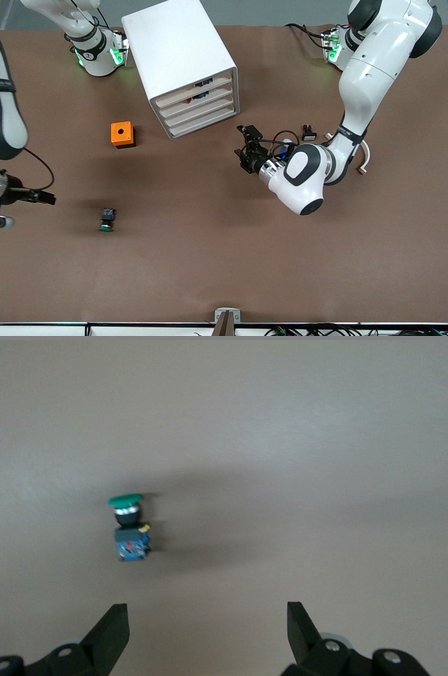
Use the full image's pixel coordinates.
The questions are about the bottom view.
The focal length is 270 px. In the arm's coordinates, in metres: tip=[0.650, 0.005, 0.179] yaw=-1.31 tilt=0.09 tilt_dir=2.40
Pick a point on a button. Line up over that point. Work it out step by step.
Button: pixel (130, 528)
Where the gripper would land: (226, 531)
Gap right in the image ~ -0.118 m
Gap up in the image ~ 0.009 m
Image right, in the arm's axes = (cos(yaw), sin(yaw)) = (cos(-1.31), sin(-1.31)) = (0.258, -0.966)
Image up, in the arm's axes = (-sin(yaw), cos(yaw)) = (0.966, 0.258)
Move = gap right * image right + gap up * image up = -0.118 * (0.258, -0.966) + 0.009 * (0.966, 0.258) = (-0.022, 0.116) m
Goal = tip + move = (0.650, 0.005) + (-0.022, 0.116) = (0.628, 0.121) m
Distance to move = sqrt((-0.022)**2 + 0.116**2) = 0.118 m
Lined up before moving (within 0.02 m)? 0.118 >= 0.02, so no
